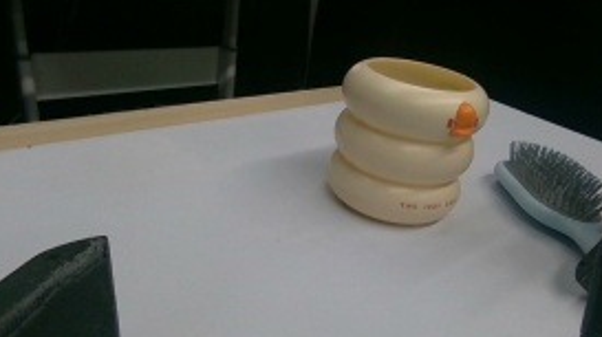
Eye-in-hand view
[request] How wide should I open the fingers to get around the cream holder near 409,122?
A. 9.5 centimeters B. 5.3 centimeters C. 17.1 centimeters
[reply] A. 9.5 centimeters
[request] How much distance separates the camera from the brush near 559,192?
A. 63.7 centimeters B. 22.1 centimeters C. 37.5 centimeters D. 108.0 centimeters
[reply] C. 37.5 centimeters
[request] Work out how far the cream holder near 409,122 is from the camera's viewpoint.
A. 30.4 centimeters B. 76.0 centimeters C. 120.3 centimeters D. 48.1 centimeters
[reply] A. 30.4 centimeters
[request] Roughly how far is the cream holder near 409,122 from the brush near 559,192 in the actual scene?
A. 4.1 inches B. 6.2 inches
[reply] B. 6.2 inches
